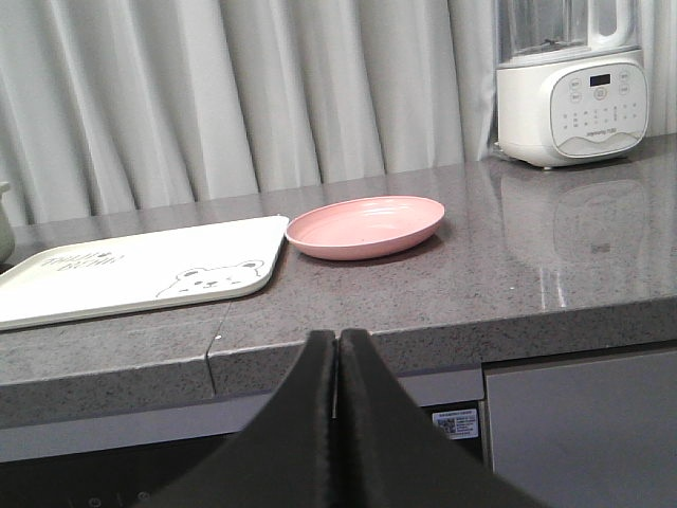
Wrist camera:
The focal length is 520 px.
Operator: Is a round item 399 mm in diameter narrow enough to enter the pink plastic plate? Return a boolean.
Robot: false
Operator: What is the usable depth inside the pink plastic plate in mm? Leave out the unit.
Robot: 23
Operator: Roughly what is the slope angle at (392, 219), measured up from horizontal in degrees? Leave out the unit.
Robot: 11
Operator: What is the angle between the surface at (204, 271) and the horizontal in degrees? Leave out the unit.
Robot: 1
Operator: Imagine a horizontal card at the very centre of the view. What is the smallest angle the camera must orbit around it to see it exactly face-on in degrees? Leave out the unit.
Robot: 70
